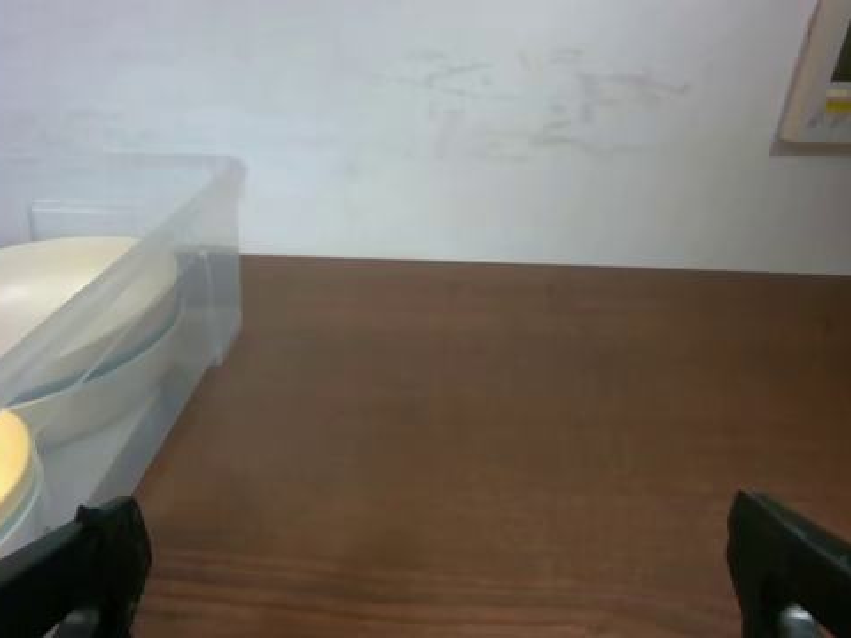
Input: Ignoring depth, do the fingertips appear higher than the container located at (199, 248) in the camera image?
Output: No.
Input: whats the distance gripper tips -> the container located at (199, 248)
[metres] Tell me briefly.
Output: approx 0.318 metres
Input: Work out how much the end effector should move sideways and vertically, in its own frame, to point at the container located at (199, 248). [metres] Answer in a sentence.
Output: It's 0.146 metres left and 0.042 metres down in the gripper's frame.
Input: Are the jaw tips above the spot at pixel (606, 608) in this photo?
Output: Yes.
